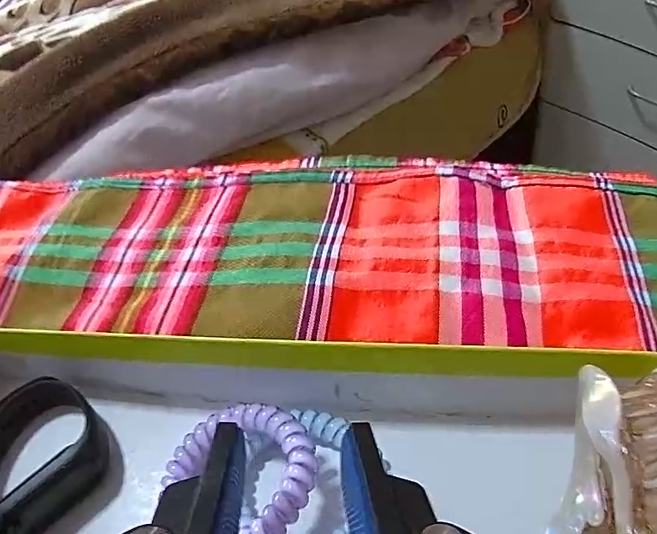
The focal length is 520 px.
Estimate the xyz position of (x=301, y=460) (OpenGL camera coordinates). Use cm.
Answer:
(-0.7, -5.3, -13.5)

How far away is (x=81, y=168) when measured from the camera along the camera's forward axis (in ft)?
1.30

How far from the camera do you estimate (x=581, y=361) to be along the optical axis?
5.50 inches

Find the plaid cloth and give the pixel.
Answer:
[444,268]

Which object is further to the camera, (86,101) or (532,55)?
(532,55)

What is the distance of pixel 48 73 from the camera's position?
40.2 centimetres

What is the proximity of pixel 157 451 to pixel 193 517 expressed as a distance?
0.299 feet

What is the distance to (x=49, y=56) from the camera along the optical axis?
0.41 meters

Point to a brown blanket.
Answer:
(92,25)

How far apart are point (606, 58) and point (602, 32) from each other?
0.04 meters

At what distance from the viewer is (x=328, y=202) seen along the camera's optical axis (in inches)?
9.59

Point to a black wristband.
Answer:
(33, 461)

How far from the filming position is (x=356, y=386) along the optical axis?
0.16 meters

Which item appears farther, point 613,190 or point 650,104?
point 650,104

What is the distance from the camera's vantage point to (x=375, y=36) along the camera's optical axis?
0.50 m

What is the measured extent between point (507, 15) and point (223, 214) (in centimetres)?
64.2

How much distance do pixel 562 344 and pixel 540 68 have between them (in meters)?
0.69

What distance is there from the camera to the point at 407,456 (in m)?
0.15

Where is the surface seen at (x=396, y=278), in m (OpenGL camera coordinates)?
(0.027, -0.004, -0.202)
